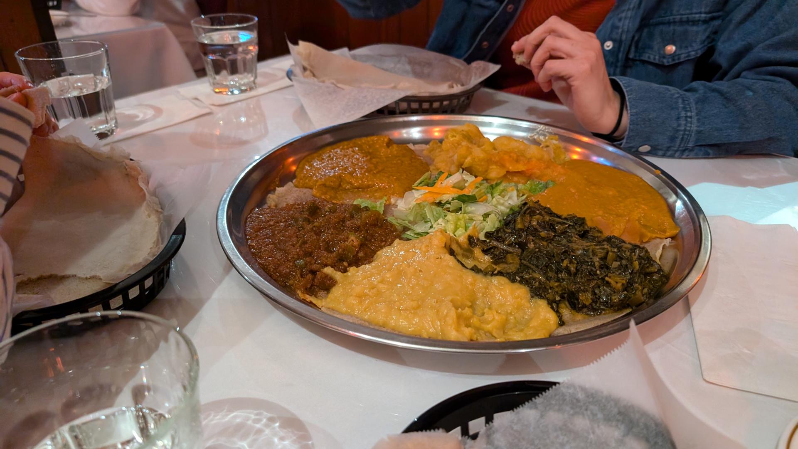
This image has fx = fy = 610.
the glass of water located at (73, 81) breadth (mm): 79
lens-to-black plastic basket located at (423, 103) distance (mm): 640
